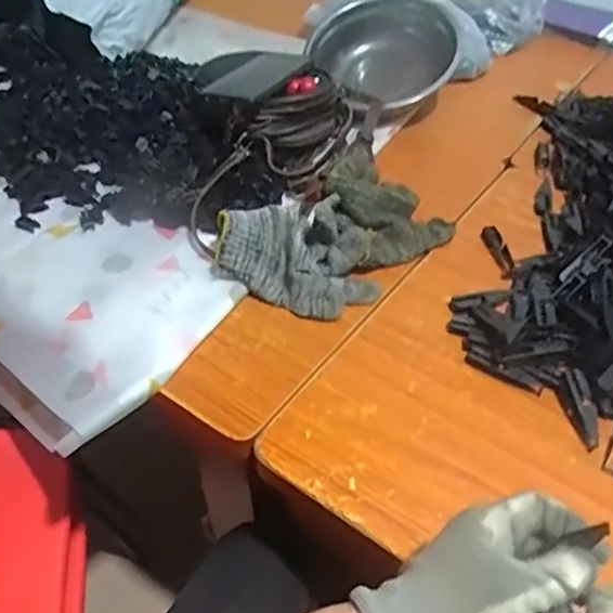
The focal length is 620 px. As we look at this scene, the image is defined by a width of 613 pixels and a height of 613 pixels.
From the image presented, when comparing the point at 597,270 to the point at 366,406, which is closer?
the point at 366,406

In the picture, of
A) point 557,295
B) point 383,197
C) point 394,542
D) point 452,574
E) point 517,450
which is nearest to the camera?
point 452,574

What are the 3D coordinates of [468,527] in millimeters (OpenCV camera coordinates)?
(93, 128, 357)

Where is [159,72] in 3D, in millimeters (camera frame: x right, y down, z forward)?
(-203, -324, 854)

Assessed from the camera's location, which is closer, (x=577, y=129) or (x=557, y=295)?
(x=557, y=295)

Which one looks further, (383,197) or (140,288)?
(383,197)

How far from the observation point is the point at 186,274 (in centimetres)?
61.0

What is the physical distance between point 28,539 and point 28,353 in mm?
203

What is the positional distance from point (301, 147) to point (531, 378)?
0.379 metres

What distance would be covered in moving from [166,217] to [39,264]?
0.448ft

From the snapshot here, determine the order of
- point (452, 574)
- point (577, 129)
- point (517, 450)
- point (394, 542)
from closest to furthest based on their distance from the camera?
point (452, 574)
point (394, 542)
point (517, 450)
point (577, 129)

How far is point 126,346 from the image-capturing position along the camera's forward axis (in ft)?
1.762

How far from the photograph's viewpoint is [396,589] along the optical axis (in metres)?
0.339

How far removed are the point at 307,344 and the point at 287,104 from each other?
31.0 centimetres

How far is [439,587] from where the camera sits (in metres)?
0.330

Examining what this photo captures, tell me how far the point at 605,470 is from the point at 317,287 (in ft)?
0.913

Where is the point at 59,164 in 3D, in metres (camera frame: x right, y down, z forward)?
(-0.295, -0.170, 0.737)

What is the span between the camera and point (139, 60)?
0.859 meters

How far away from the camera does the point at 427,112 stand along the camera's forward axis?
859 mm

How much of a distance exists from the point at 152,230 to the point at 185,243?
4.8cm

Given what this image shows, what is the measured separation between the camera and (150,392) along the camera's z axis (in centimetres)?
51.6

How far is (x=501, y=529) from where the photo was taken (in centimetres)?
35.8

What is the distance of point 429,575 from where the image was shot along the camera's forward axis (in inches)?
13.29
